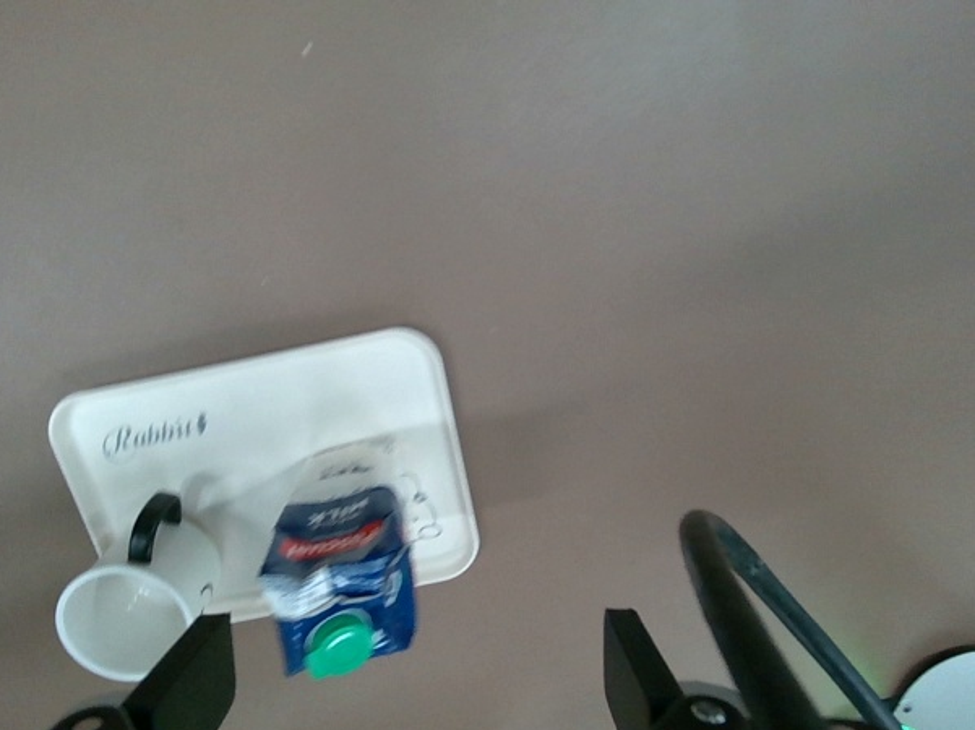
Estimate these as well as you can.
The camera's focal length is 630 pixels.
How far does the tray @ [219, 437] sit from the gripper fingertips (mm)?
377
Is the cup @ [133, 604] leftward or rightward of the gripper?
left
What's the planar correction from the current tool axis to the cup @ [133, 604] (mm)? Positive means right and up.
[-248, -149]
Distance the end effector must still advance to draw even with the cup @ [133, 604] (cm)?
32.3
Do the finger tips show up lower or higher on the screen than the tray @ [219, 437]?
lower
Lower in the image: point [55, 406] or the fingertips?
the fingertips
